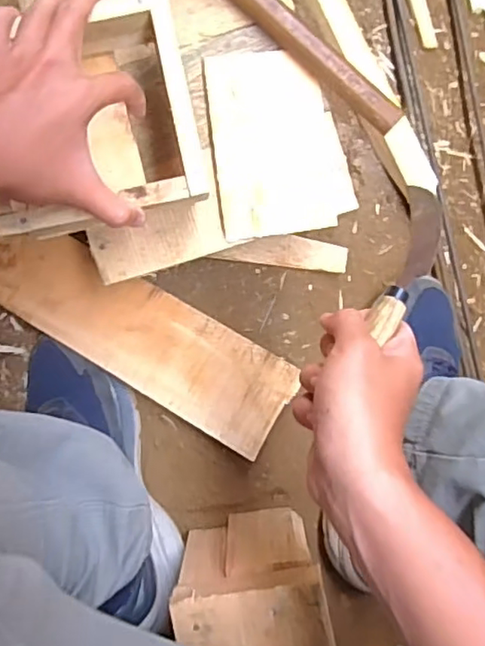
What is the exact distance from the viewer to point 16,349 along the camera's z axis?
624 millimetres

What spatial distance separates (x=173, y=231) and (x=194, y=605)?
0.295 m

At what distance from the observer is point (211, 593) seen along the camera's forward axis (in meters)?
0.478

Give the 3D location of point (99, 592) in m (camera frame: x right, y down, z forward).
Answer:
(-0.110, 0.205, 0.479)

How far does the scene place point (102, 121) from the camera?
0.466 metres

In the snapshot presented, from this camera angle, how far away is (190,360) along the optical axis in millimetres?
585

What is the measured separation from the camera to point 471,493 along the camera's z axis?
460mm

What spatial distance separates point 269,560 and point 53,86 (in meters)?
0.392

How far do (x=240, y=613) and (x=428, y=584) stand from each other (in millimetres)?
221

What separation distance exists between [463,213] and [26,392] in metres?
0.516

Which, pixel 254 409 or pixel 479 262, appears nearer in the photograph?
pixel 254 409

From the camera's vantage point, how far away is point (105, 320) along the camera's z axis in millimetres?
598

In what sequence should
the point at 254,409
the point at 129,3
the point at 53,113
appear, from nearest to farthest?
the point at 53,113, the point at 129,3, the point at 254,409

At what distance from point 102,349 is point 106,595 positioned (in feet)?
0.720

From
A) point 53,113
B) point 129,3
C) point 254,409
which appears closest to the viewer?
point 53,113

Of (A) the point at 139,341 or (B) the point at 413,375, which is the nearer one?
(B) the point at 413,375

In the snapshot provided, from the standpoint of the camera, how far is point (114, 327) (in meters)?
0.597

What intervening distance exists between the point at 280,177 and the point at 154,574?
0.368 metres

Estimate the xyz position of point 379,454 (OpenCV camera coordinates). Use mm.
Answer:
(72, 68, 322)

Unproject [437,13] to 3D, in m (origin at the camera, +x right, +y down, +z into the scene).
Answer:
(0.226, -0.359, 0.660)

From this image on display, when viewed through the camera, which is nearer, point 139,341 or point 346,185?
point 346,185

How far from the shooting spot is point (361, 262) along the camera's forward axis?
62.5 centimetres

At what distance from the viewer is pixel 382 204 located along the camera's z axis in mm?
636
